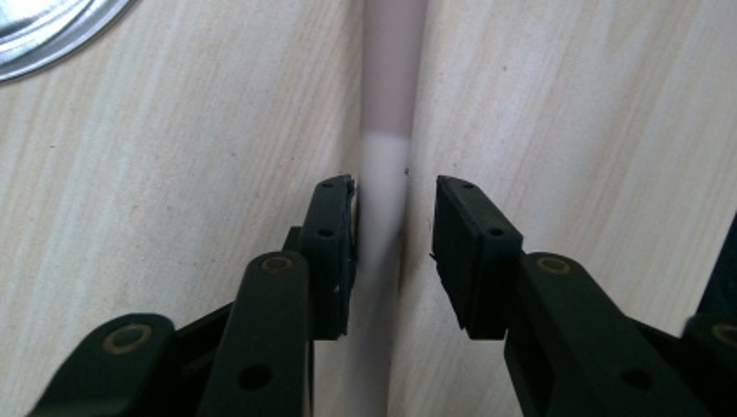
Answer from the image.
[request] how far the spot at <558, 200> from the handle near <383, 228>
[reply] Estimated: 0.068 m.
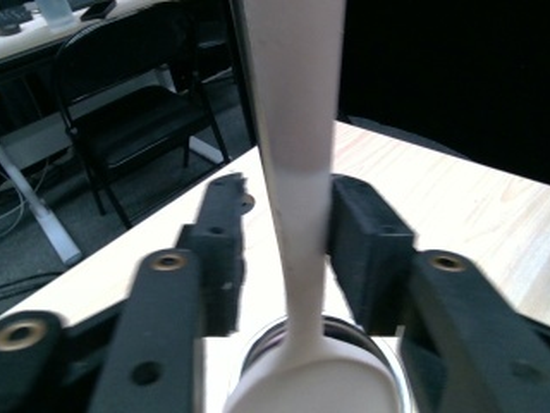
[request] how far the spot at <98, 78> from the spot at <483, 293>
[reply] Estimated: 1.136 m.
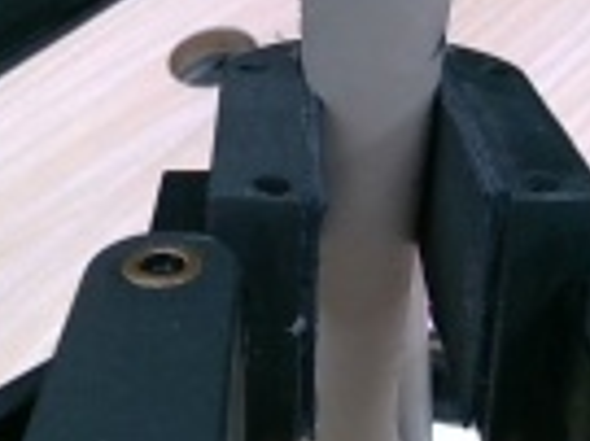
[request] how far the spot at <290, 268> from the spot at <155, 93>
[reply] Estimated: 0.423 m.
